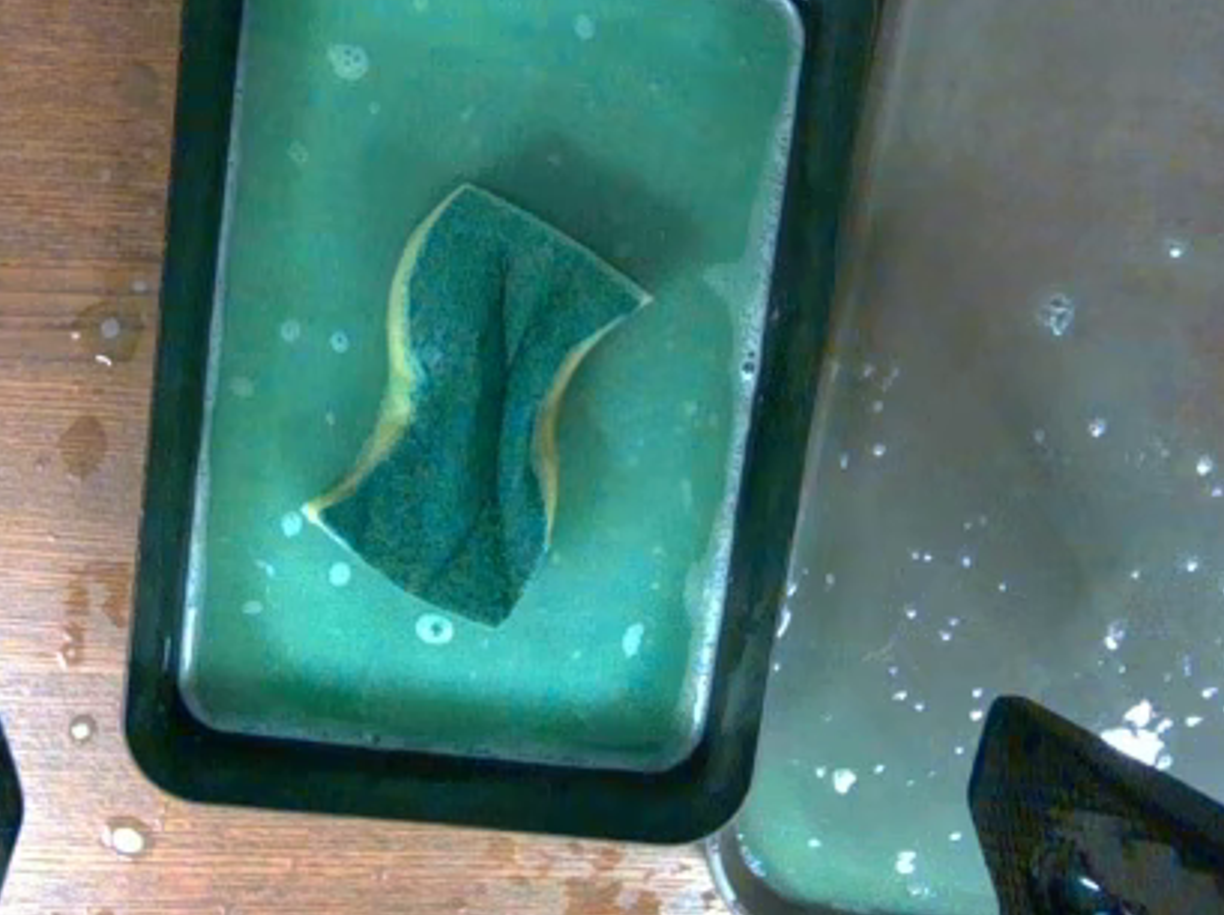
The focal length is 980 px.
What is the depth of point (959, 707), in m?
0.332
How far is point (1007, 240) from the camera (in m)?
0.317
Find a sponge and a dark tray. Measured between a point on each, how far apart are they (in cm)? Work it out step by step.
Sponge: pixel (510, 297), depth ≈ 28.4 cm
Dark tray: pixel (555, 787), depth ≈ 32.1 cm
Offset in the image plane ≈ 15.8 cm
Depth offset = 32.1 - 28.4 = 3.7 cm
Total distance = √(offset in the image plane² + depth offset²) = √(15.8² + 3.7²) = 16.2 cm
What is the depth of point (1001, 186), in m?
0.316
